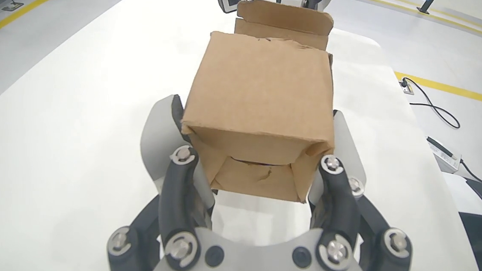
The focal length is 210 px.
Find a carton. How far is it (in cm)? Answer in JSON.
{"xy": [258, 88], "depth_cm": 10.3}
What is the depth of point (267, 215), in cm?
20.1
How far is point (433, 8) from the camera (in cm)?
267.6
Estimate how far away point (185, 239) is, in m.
0.060
